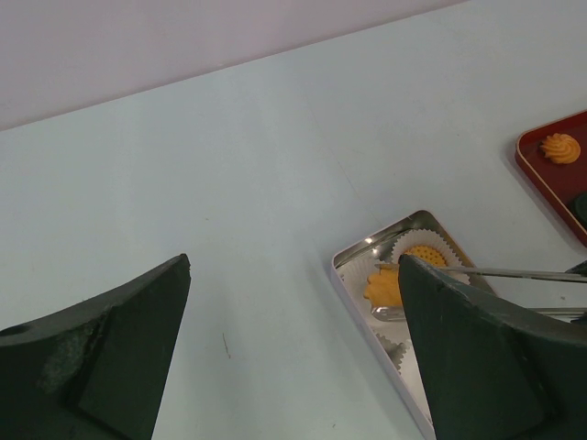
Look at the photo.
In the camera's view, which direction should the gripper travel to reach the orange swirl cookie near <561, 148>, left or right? right
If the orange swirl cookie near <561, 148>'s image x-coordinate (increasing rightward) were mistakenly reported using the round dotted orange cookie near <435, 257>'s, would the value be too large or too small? too small
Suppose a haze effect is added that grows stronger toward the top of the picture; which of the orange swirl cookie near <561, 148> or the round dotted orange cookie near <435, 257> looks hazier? the orange swirl cookie
